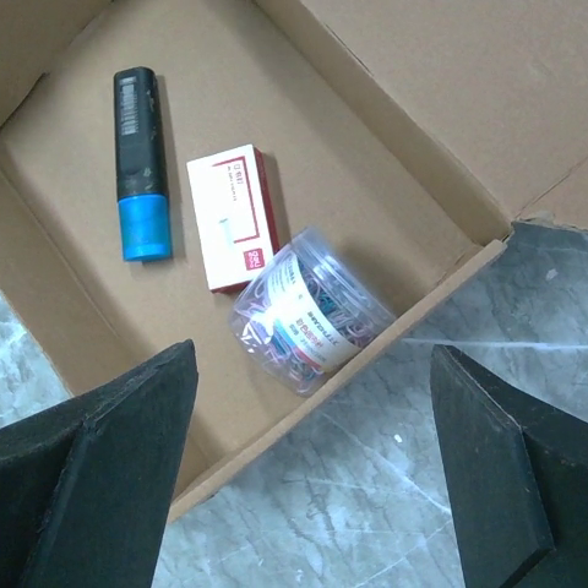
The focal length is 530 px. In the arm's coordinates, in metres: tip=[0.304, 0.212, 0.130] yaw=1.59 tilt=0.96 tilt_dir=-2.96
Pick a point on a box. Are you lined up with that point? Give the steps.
Box: at (232, 207)
Spot straight below the gripper: (359, 348)
Error right in the image ≈ -0.070 m
Error up in the image ≈ 0.069 m
Image right, in the arm's axes = (cos(yaw), sin(yaw)) = (cos(1.59), sin(1.59)) = (-0.019, 1.000)
Image up, in the arm's axes = (-sin(yaw), cos(yaw)) = (-1.000, -0.019)
Move = error right × image right + error up × image up = -0.070 × (-0.019, 1.000) + 0.069 × (-1.000, -0.019) = (-0.068, -0.071) m
Goal = tip + move = (0.304, 0.212) + (-0.068, -0.071) = (0.236, 0.141) m
Length of the move = √((-0.068)² + (-0.071)²) = 0.098 m
Lined up (within 0.02 m)? 0.098 ≥ 0.02, so no
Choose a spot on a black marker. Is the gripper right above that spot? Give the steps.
Black marker: at (142, 192)
Spot straight below the gripper: (359, 348)
Error right in the image ≈ -0.119 m
Error up in the image ≈ 0.079 m
Image right, in the arm's axes = (cos(yaw), sin(yaw)) = (cos(1.59), sin(1.59)) = (-0.019, 1.000)
Image up, in the arm's axes = (-sin(yaw), cos(yaw)) = (-1.000, -0.019)
Move = error right × image right + error up × image up = -0.119 × (-0.019, 1.000) + 0.079 × (-1.000, -0.019) = (-0.077, -0.121) m
Goal = tip + move = (0.304, 0.212) + (-0.077, -0.121) = (0.227, 0.091) m
Length of the move = √((-0.077)² + (-0.121)²) = 0.143 m
Lined up (within 0.02 m)? 0.143 ≥ 0.02, so no
